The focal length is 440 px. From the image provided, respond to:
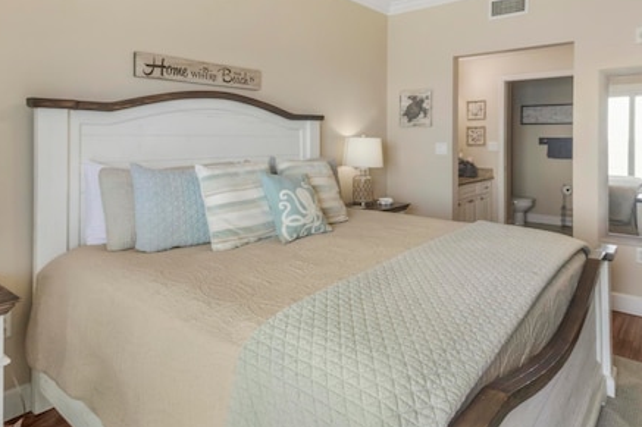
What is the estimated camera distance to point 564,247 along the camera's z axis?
1.87 meters

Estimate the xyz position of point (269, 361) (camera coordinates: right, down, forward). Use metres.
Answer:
(-0.12, 0.34, 1.05)

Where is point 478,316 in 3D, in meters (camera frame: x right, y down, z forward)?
(0.42, 0.27, 1.17)

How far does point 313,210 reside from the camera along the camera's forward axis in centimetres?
231

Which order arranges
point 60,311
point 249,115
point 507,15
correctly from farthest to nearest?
point 507,15 > point 249,115 > point 60,311

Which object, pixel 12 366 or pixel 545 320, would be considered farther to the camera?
pixel 12 366

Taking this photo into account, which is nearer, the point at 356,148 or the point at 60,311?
the point at 60,311

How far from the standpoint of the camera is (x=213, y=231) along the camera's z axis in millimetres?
2038

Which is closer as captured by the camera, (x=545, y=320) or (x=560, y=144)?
(x=545, y=320)

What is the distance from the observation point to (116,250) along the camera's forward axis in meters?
1.99

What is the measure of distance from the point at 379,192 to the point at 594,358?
2.50 metres

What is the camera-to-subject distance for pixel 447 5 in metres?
3.78

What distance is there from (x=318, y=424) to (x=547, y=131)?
6.70 m

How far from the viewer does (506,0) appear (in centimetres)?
346

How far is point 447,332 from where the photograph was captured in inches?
42.3

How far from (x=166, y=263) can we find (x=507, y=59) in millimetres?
5208

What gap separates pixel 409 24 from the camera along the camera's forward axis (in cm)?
406

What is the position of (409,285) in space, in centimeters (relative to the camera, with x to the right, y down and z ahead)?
(28, 23, 141)

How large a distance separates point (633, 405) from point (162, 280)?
2.24 metres

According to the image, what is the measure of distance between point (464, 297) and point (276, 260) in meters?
0.80

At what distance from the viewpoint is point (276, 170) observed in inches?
110

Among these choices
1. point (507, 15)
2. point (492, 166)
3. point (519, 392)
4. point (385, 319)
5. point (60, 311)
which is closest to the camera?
point (519, 392)

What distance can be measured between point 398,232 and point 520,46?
2.20 metres
